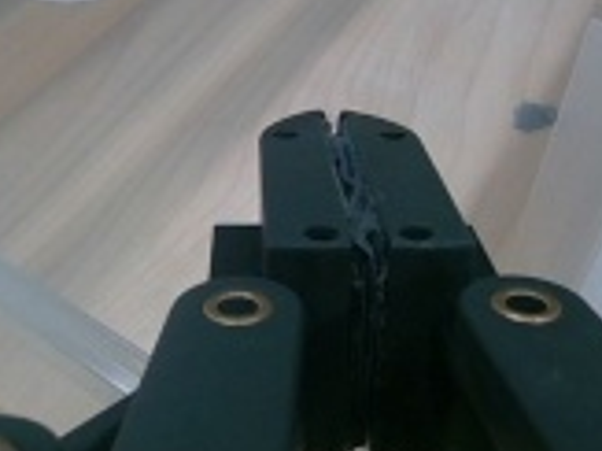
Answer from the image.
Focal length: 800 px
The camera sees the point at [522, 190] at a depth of 24 cm.
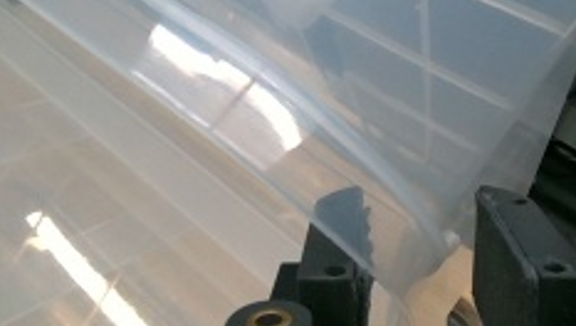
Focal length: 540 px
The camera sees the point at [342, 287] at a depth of 8 cm.
